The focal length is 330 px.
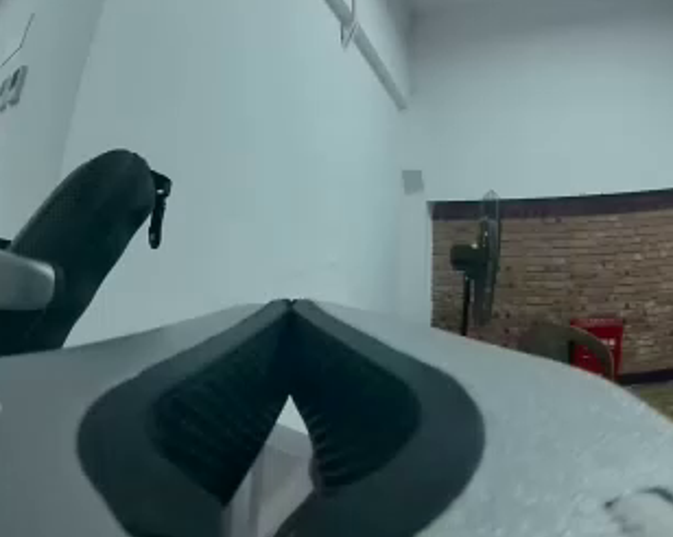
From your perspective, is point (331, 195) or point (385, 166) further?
point (385, 166)

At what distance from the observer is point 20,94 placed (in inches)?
18.14

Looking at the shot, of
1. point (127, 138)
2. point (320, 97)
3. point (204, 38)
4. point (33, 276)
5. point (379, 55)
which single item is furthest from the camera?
point (379, 55)

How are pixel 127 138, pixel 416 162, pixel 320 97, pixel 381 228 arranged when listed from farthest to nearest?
pixel 416 162, pixel 381 228, pixel 320 97, pixel 127 138

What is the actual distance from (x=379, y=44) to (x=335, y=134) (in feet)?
2.548

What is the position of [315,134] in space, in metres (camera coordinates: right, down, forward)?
(-0.066, -0.452, 1.061)

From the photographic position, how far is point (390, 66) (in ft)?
5.687

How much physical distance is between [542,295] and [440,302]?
2.504ft

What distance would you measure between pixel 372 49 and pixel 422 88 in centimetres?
111.1

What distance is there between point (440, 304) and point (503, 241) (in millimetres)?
680

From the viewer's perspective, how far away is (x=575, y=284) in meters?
2.287

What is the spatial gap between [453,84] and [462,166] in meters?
0.675

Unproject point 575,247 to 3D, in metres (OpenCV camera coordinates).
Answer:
(1.748, -0.040, 2.260)

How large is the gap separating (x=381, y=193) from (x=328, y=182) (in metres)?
0.751

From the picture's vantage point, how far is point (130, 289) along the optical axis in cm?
50.8

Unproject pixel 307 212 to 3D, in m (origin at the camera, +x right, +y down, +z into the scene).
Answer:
(-0.094, -0.175, 1.058)

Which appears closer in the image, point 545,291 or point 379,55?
point 379,55

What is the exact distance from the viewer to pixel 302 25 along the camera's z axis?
2.939 feet

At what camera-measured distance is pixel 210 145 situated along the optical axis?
2.041ft

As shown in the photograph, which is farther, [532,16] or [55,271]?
[532,16]

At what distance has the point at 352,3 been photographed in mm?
1131

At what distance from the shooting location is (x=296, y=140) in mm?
945

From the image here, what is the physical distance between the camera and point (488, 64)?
2.156 meters
